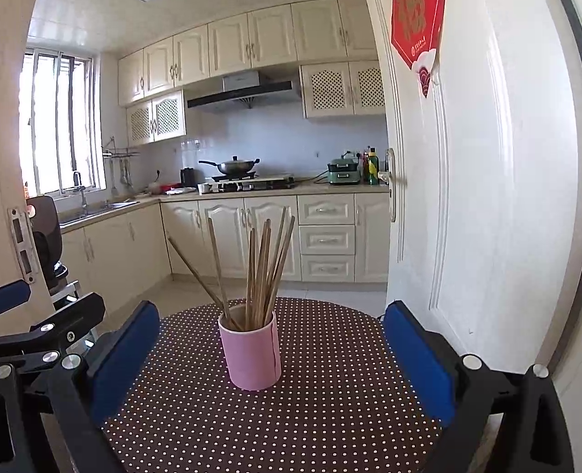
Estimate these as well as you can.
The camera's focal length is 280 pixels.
- Work out whether the spot at pixel <255, 213> or the spot at pixel <269, 298> is the more distant one.
1: the spot at pixel <269, 298>
2: the spot at pixel <255, 213>
- 2
- Work out whether the spot at pixel <125, 290> or the spot at pixel <302, 140> is the more distant one.
1: the spot at pixel <302, 140>
2: the spot at pixel <125, 290>
- 1
- Work out whether the spot at pixel <340, 196> or the spot at pixel <135, 129> is the more distant one.
1: the spot at pixel <135, 129>
2: the spot at pixel <340, 196>
- 1
- need distance the spot at pixel <285, 93> to the spot at pixel <340, 196>
1: 89 cm
2: 41 cm
3: 191 cm
- 1
- In this picture, how far from the camera is the spot at pixel <285, 93>?
1: 90 cm
2: 899 cm
3: 194 cm
4: 417 cm
- 3
- Distance from the spot at pixel <269, 298> to the spot at pixel <302, 140>?
1: 432 cm
2: 215 cm
- 2
- Length of the straight line joining the spot at pixel <125, 290> and the spot at pixel <255, 213>?
1: 238 cm
2: 114 cm
3: 497 cm
- 2
